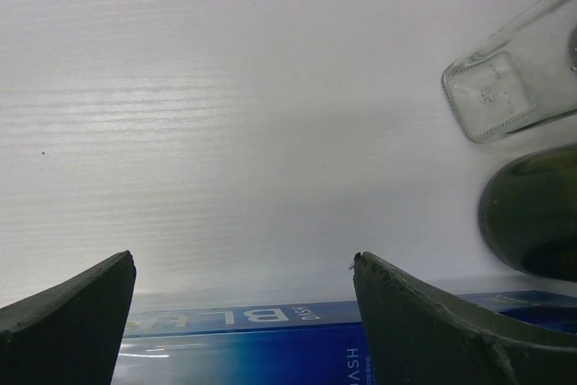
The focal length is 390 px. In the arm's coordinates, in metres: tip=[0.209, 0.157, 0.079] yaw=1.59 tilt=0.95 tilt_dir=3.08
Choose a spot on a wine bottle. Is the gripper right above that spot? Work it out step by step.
Wine bottle: at (553, 212)
Going straight down, the gripper lands at: (230, 253)
Gap right in the image ~ 0.148 m
Gap up in the image ~ 0.021 m
Image right, in the arm's axes = (cos(yaw), sin(yaw)) = (cos(1.59), sin(1.59)) = (-0.019, 1.000)
Image up, in the arm's axes = (-sin(yaw), cos(yaw)) = (-1.000, -0.019)
Move = gap right * image right + gap up * image up = 0.148 * (-0.019, 1.000) + 0.021 * (-1.000, -0.019) = (-0.024, 0.148) m
Goal = tip + move = (0.209, 0.157) + (-0.024, 0.148) = (0.185, 0.305) m
Length of the move = sqrt((-0.024)**2 + 0.148**2) = 0.150 m
Lined up (within 0.02 m)? 0.150 >= 0.02, so no
